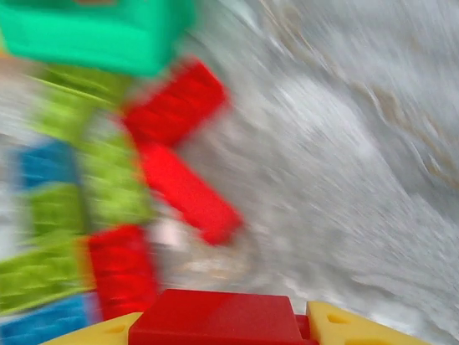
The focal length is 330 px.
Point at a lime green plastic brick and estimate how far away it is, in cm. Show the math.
Location: (43, 275)
Edges: (28, 252), (43, 303)
Span in pixels = sqrt((43 - 28)**2 + (303 - 252)**2) = 53 px
True span ~ 3.2 cm
Depth = focal length * true span / span in pixels = 330 * 3.2 / 53 = 19.9 cm
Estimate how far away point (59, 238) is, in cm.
19.0
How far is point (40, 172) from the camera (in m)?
0.204
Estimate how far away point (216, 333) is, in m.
0.072
